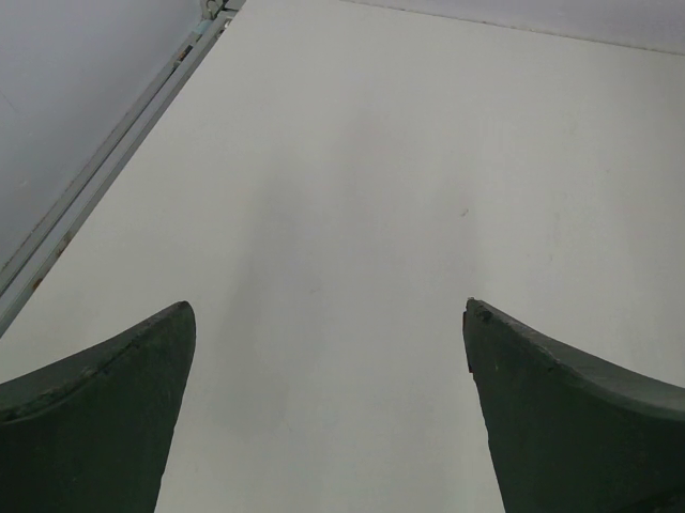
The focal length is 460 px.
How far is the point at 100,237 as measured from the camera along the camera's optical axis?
288mm

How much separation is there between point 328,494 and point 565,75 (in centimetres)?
39.1

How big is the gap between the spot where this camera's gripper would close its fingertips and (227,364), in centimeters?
11.7

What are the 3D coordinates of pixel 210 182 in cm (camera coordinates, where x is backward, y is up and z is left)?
(-31.8, 5.2, 9.2)

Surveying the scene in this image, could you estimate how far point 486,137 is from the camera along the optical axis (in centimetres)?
35.7

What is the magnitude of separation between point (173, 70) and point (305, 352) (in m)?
0.327

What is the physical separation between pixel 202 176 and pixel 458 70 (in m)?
0.243

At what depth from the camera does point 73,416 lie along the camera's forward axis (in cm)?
7.6

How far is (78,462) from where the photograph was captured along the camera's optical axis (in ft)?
0.255

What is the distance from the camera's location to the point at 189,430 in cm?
22.4

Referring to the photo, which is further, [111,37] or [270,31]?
[270,31]

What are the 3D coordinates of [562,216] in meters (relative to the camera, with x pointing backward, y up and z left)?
(-0.313, 0.027, -0.149)

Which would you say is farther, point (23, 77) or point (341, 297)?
point (23, 77)

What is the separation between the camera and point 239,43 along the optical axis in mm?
417

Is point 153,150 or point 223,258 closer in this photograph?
point 223,258

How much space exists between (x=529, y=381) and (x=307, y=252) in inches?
7.81

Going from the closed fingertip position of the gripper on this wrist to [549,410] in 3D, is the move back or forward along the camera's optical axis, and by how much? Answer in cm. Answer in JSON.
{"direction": "back", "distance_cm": 5.6}

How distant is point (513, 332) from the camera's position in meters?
0.112

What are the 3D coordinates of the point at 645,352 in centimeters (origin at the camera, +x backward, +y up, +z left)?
(-25.9, -5.4, -17.0)

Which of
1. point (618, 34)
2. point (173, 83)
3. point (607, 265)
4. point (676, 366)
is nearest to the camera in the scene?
point (676, 366)

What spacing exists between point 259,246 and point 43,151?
18.8cm

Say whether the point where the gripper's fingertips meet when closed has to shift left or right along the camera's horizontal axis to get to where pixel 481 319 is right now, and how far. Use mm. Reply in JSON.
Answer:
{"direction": "right", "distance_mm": 45}

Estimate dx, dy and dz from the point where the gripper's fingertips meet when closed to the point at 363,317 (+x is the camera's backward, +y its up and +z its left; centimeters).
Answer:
(-11.4, -1.7, -1.6)

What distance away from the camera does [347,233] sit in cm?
29.8

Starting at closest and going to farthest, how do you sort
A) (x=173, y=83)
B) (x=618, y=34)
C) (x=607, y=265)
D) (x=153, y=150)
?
(x=607, y=265), (x=153, y=150), (x=173, y=83), (x=618, y=34)

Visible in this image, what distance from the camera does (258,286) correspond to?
27.2 cm

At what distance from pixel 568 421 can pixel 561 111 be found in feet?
1.168
